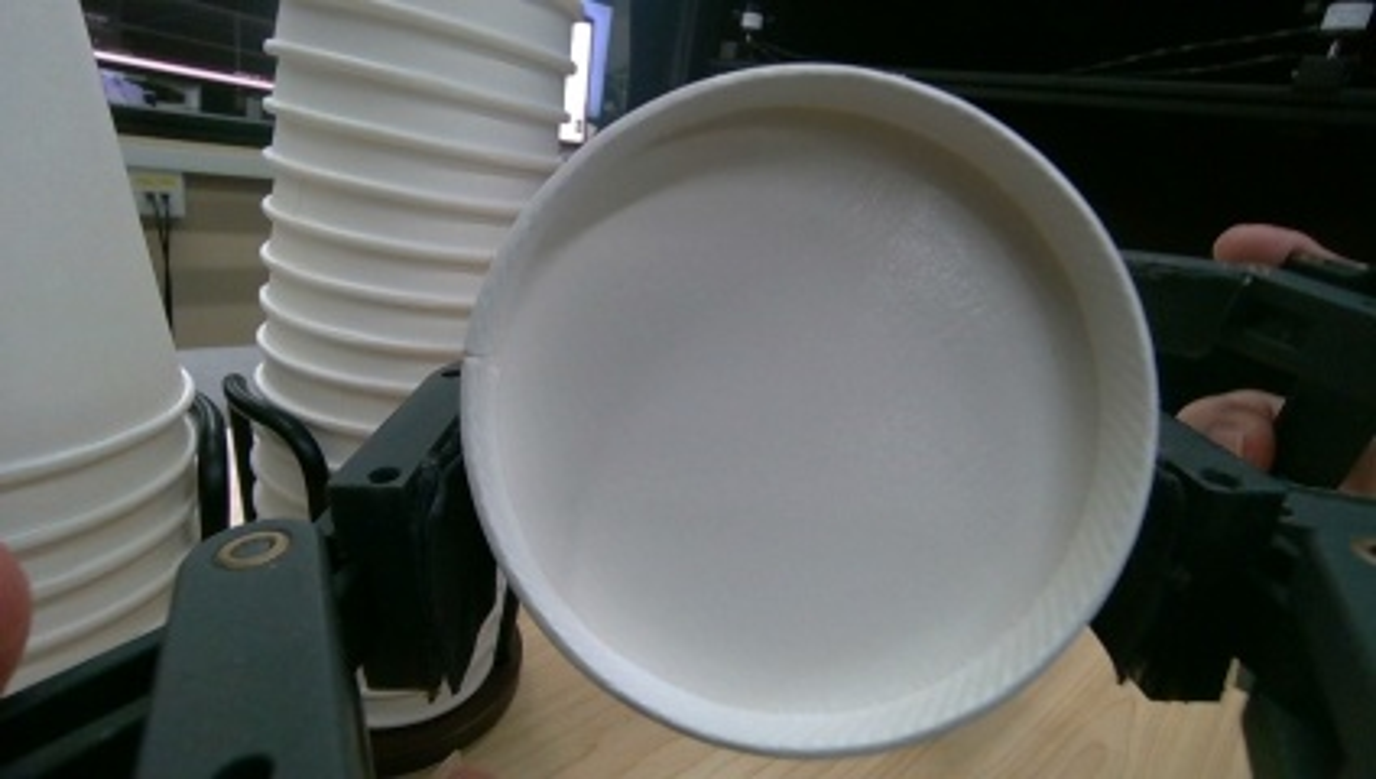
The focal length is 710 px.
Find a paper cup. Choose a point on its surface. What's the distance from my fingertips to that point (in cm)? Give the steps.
Where the fingertips would meet: at (747, 436), depth ≈ 11.4 cm
Paper cup: at (809, 381), depth ≈ 7.9 cm
Ahead = object depth - fingertip depth = 7.9 - 11.4 = -3.5 cm
Right of the fingertips ≈ 0.4 cm
Down from the fingertips ≈ -0.8 cm
Straight-line distance = √(ahead² + right² + down²) = √((-3.5)² + 0.4² + (-0.8)²) = 3.6 cm
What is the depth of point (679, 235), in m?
0.078
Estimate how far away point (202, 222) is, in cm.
135.1
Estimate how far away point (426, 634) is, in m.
0.074
